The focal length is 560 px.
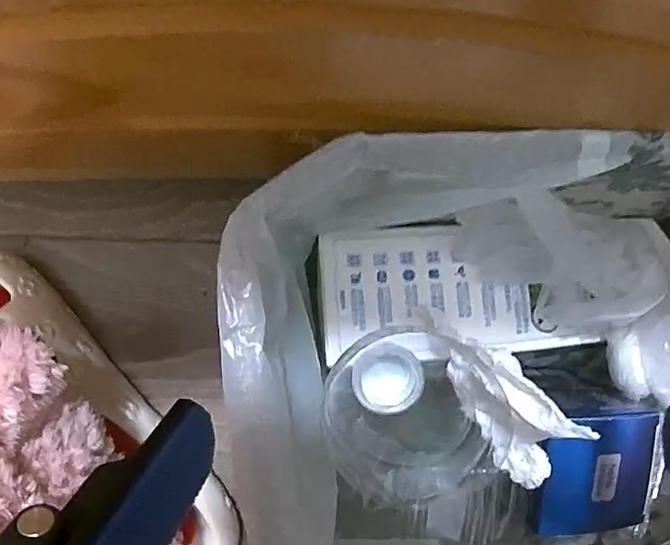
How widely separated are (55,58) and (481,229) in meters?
0.21

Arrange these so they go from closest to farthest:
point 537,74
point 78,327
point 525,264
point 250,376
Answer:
point 537,74, point 250,376, point 525,264, point 78,327

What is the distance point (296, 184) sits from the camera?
0.18 metres

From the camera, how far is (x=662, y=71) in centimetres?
12.7

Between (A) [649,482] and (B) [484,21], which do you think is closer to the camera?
(B) [484,21]

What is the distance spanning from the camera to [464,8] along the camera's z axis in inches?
4.30

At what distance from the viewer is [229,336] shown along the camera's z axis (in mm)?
178

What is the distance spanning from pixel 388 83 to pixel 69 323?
282mm

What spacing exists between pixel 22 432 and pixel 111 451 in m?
0.06

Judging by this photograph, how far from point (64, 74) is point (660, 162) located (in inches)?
8.28

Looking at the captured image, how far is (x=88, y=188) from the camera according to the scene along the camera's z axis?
370 mm

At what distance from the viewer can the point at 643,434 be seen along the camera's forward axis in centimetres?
22.6

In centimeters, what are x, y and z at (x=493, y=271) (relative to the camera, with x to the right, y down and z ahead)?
(8.0, 0.0, 27.8)

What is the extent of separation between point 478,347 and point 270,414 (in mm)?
106

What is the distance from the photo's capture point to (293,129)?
0.20 meters

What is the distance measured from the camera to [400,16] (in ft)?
0.37

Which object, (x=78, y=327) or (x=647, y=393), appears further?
(x=78, y=327)

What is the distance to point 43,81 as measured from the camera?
14.9 cm

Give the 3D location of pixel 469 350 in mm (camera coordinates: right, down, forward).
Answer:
(57, 34, 236)

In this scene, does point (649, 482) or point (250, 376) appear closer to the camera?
point (250, 376)

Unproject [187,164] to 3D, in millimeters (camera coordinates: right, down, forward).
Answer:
(-70, -49, 254)

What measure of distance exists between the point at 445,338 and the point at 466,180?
0.08m

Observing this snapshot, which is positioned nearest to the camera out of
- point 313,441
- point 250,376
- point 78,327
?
point 250,376
